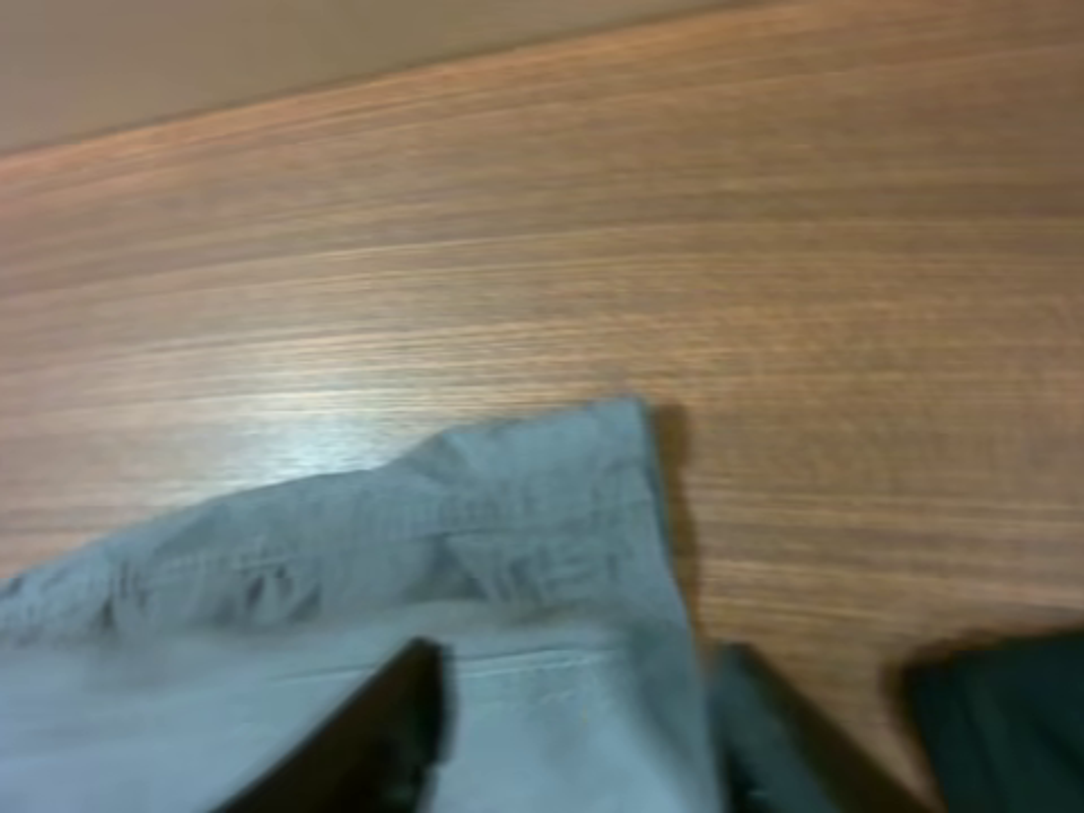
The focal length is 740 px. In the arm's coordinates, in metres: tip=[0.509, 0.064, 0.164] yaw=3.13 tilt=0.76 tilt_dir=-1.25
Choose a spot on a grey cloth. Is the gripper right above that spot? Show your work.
Grey cloth: at (123, 678)
Going straight down, the gripper lands at: (724, 638)
Error right in the image ~ -0.257 m
Error up in the image ~ -0.022 m
Image right, in the arm's axes = (cos(yaw), sin(yaw)) = (cos(3.13), sin(3.13)) = (-1.000, 0.012)
Image up, in the arm's axes = (-sin(yaw), cos(yaw)) = (-0.012, -1.000)
Move = error right * image right + error up * image up = -0.257 * (-1.000, 0.012) + (-0.022) * (-0.012, -1.000) = (0.257, 0.019) m
Target = tip + move = (0.509, 0.064) + (0.257, 0.019) = (0.766, 0.083) m
Length of the move = sqrt(0.257**2 + 0.019**2) = 0.258 m
Lined up (within 0.02 m)? 0.258 >= 0.02, so no
